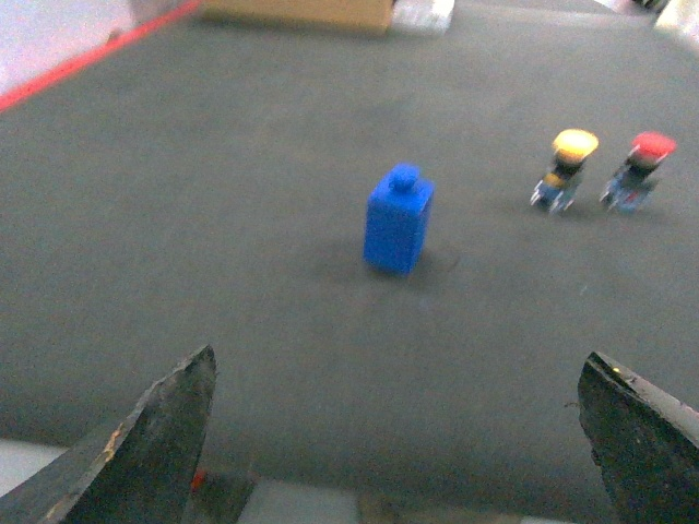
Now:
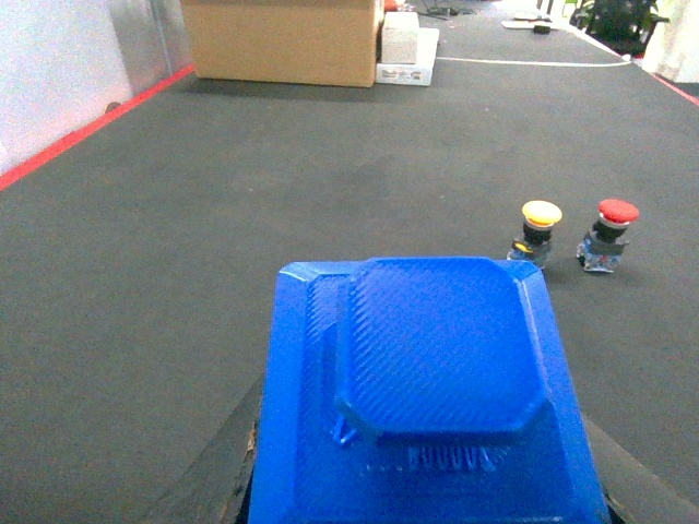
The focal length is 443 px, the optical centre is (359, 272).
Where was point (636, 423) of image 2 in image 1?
[668, 345]
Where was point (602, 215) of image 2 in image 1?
[638, 148]
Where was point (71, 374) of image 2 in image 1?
[90, 283]
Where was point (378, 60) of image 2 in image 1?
[394, 1]
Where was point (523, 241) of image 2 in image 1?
[555, 172]
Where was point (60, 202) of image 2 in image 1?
[66, 124]
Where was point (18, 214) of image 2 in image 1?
[21, 133]
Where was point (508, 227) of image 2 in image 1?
[533, 165]
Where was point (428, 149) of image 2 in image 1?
[447, 90]
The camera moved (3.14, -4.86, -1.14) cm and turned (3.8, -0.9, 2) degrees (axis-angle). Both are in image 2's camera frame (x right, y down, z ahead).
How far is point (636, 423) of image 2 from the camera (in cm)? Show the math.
In image 1: (668, 345)
Lens distortion: small
Corrected for the turn = (668, 345) rotated by (-3.8, 0.9, -2) degrees = (685, 365)
Disparity in y = 365 - 423 = -58 px
Pixels from centre = 365 - 272 = 93 px
Depth = (focal length * move down - pixels from centre * move ahead) / disparity = (443 * (-4.86) - 93 * (-1.14)) / (-58) = (-2152.98 - (-106.02)) / (-58) = -2046.96 / (-58) = 35.3 cm
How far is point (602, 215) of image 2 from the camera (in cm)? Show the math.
In image 1: (638, 148)
Lens distortion: small
Corrected for the turn = (638, 148) rotated by (-3.8, 0.9, -2) degrees = (639, 168)
Disparity in y = 168 - 215 = -47 px
Pixels from centre = 168 - 272 = -104 px
Depth = (focal length * move down - pixels from centre * move ahead) / disparity = (443 * (-4.86) - (-104) * (-1.14)) / (-47) = (-2152.98 - 118.56) / (-47) = -2271.54 / (-47) = 48.3 cm
